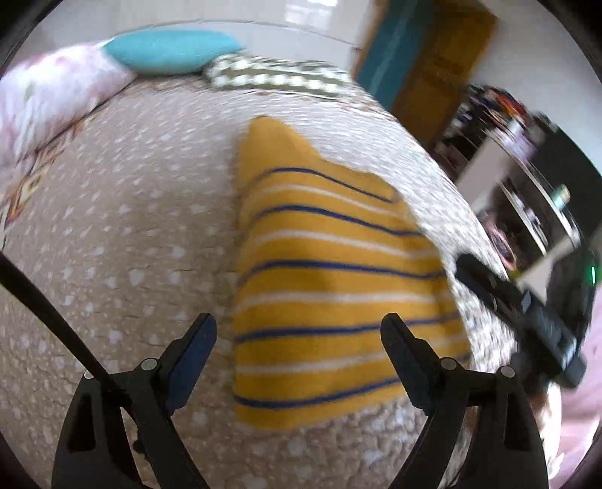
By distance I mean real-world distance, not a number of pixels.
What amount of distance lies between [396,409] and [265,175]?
0.803 ft

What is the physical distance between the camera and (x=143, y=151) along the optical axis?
0.903 ft

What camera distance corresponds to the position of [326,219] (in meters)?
0.177

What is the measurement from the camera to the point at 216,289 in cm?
19.3

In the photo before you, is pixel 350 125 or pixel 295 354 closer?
pixel 295 354

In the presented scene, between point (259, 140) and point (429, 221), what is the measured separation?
0.956ft

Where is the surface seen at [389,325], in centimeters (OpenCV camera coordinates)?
(4.2, 3.4, 9.8)

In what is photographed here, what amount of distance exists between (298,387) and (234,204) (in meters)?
0.206

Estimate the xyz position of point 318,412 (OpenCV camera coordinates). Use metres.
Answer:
(0.011, 0.094, 0.112)

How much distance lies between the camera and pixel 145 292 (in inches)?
6.74

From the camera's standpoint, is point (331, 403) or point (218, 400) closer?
point (331, 403)

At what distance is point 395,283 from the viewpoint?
177 millimetres

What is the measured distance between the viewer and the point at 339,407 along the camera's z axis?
117 millimetres

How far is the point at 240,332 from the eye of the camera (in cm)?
13.5

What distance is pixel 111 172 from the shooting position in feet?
0.779

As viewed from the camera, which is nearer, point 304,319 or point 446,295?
point 304,319

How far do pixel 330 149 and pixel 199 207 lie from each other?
0.259m

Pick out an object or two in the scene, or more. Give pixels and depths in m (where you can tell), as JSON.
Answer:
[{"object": "pink floral quilt", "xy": [49, 94]}, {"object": "teal cushion", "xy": [169, 50]}, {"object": "beige dotted bedspread", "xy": [124, 232], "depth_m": 0.196}, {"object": "small yellow garment", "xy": [331, 277], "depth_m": 0.154}, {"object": "green dotted pillow", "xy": [270, 76], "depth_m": 0.490}]
